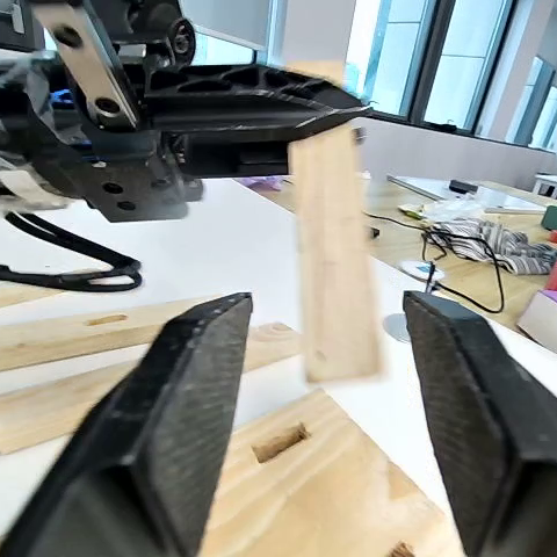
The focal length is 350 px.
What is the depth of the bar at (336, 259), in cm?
12.9
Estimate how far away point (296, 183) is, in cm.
13.3
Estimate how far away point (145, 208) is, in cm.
15.5
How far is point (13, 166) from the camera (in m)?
0.149
